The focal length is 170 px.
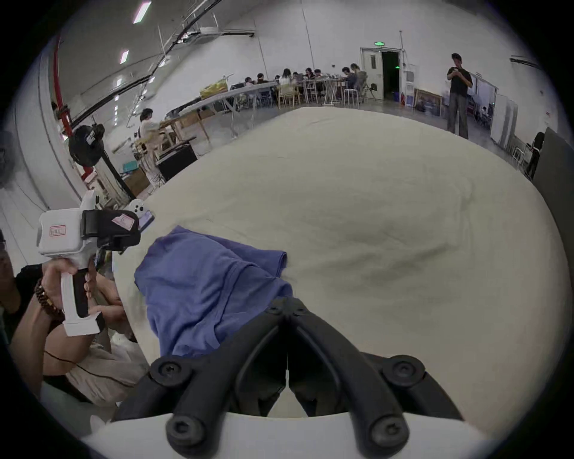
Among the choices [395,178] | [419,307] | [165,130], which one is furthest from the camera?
[165,130]

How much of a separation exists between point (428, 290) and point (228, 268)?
27.0 cm

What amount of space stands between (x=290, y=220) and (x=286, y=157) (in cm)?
26.7

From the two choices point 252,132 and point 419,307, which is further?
point 252,132

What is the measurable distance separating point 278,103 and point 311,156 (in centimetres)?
568.8

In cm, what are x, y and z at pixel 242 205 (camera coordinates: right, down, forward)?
(-9.5, -5.3, 35.6)

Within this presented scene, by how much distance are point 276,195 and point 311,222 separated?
0.360ft

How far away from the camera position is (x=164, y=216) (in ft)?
1.308

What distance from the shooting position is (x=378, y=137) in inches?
20.15

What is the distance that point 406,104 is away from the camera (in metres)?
3.822

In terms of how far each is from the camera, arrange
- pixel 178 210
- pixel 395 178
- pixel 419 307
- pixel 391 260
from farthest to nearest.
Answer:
pixel 178 210
pixel 395 178
pixel 391 260
pixel 419 307

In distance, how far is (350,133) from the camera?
0.564m

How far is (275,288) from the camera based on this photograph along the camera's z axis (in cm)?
16.9

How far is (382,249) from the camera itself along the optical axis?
0.752 ft

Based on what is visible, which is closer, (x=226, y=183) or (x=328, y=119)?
(x=226, y=183)

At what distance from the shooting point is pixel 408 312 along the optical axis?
0.534ft

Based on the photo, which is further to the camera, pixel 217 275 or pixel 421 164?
pixel 421 164

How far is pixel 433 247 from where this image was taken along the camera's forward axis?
8.20 inches

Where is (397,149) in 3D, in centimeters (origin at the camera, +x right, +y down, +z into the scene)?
(35.4, -25.7, 43.3)

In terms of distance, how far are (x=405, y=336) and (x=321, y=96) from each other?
19.816ft

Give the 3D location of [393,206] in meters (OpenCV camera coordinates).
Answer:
(0.203, -0.044, 0.280)

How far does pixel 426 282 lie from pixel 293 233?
22.2 cm

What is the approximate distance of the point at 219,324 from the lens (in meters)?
0.147
